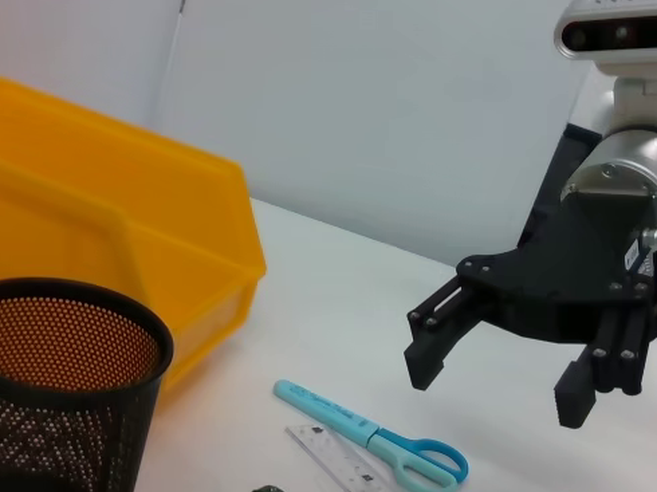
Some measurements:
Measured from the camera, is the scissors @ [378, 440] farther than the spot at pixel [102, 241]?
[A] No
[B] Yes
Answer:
B
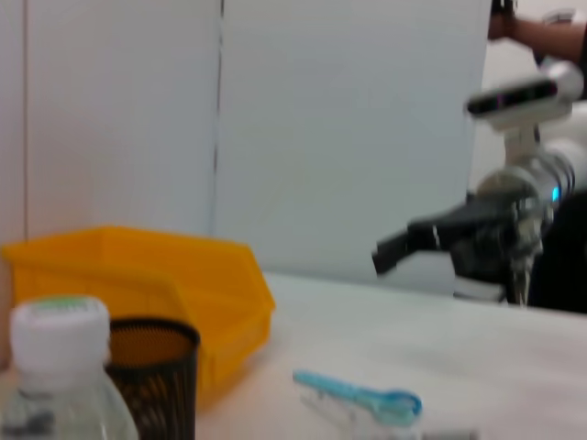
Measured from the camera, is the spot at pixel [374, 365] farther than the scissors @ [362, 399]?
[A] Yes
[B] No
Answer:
A
